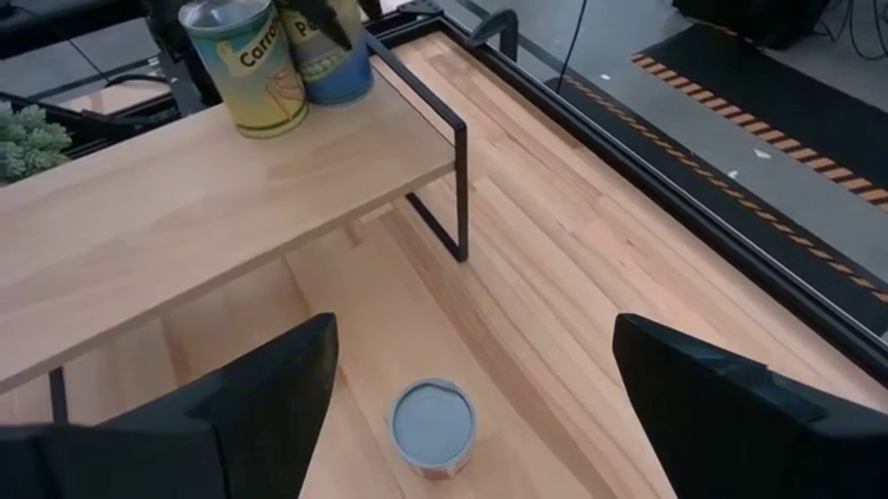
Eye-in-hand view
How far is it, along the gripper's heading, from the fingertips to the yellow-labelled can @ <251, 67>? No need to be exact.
Around 0.28 metres forward.
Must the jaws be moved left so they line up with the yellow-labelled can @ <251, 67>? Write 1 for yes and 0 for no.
1
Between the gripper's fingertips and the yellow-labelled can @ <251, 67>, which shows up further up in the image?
The yellow-labelled can @ <251, 67> is further up in the image.
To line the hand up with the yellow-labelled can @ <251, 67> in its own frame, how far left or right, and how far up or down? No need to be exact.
Go 0.16 metres left and 0.07 metres up.
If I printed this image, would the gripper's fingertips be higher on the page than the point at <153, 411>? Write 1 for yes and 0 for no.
1.
